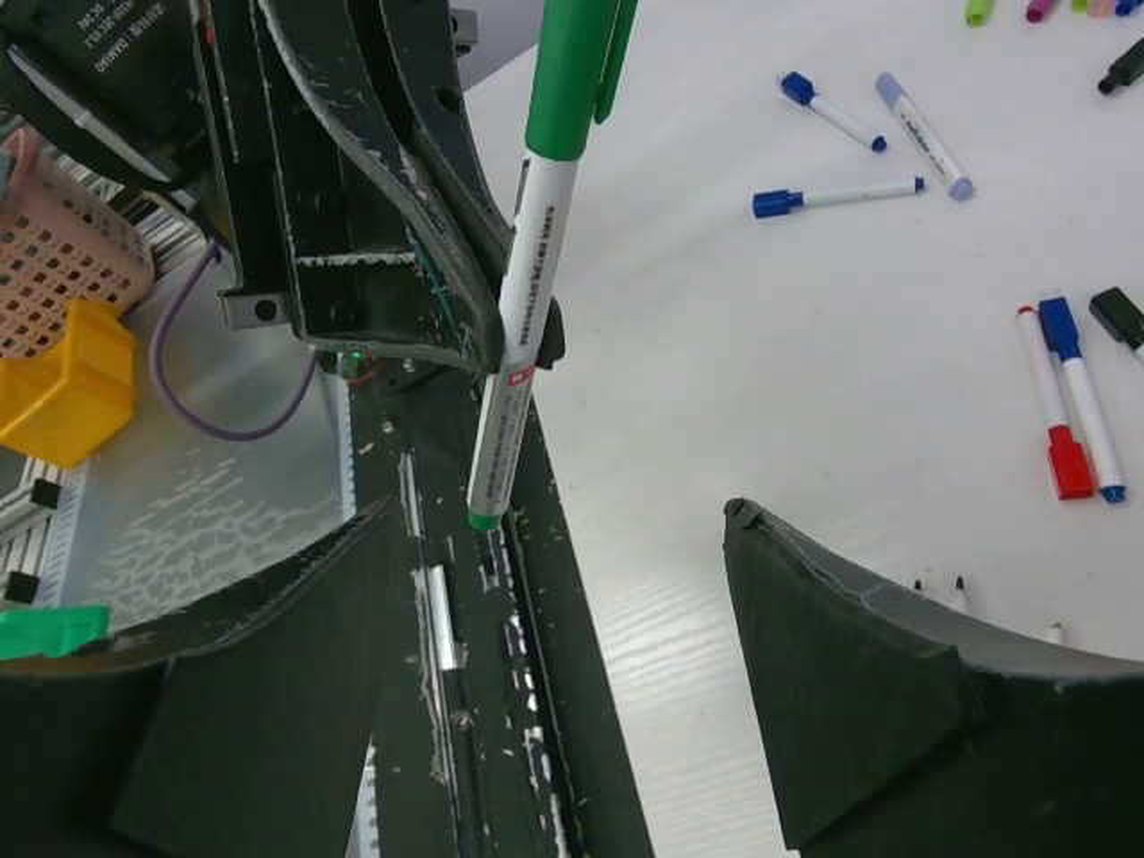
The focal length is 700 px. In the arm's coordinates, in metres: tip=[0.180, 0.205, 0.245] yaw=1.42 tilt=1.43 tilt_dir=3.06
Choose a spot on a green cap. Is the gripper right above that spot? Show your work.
Green cap: at (585, 34)
Spot straight below the gripper: (783, 689)
Offset right in the image ~ 0.037 m (measured parallel to the ground, though from here the point appears left of the landing spot)
Offset up in the image ~ 0.046 m
Image right, in the arm's axes = (cos(yaw), sin(yaw)) = (cos(1.42), sin(1.42)) = (0.150, 0.989)
Image up, in the arm's axes = (-sin(yaw), cos(yaw)) = (-0.989, 0.150)
Move = offset right * image right + offset up * image up = 0.037 * (0.150, 0.989) + 0.046 * (-0.989, 0.150) = (-0.040, 0.043) m
Goal = tip + move = (0.180, 0.205) + (-0.040, 0.043) = (0.140, 0.248) m
Length of the move = sqrt((-0.040)**2 + 0.043**2) = 0.059 m
Lined up (within 0.02 m)? 0.059 >= 0.02, so no
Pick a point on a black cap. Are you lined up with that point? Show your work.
Black cap: at (1114, 308)
Spot straight below the gripper: (783, 689)
Offset right in the image ~ 0.184 m
Offset up in the image ~ 0.157 m
Image right, in the arm's axes = (cos(yaw), sin(yaw)) = (cos(1.42), sin(1.42)) = (0.150, 0.989)
Image up, in the arm's axes = (-sin(yaw), cos(yaw)) = (-0.989, 0.150)
Move = offset right * image right + offset up * image up = 0.184 * (0.150, 0.989) + 0.157 * (-0.989, 0.150) = (-0.128, 0.206) m
Goal = tip + move = (0.180, 0.205) + (-0.128, 0.206) = (0.052, 0.411) m
Length of the move = sqrt((-0.128)**2 + 0.206**2) = 0.243 m
Lined up (within 0.02 m)? 0.243 >= 0.02, so no
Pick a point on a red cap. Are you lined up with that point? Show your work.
Red cap: at (1075, 481)
Spot straight below the gripper: (783, 689)
Offset right in the image ~ 0.143 m
Offset up in the image ~ 0.075 m
Image right, in the arm's axes = (cos(yaw), sin(yaw)) = (cos(1.42), sin(1.42)) = (0.150, 0.989)
Image up, in the arm's axes = (-sin(yaw), cos(yaw)) = (-0.989, 0.150)
Move = offset right * image right + offset up * image up = 0.143 * (0.150, 0.989) + 0.075 * (-0.989, 0.150) = (-0.053, 0.153) m
Goal = tip + move = (0.180, 0.205) + (-0.053, 0.153) = (0.127, 0.358) m
Length of the move = sqrt((-0.053)**2 + 0.153**2) = 0.162 m
Lined up (within 0.02 m)? 0.162 >= 0.02, so no
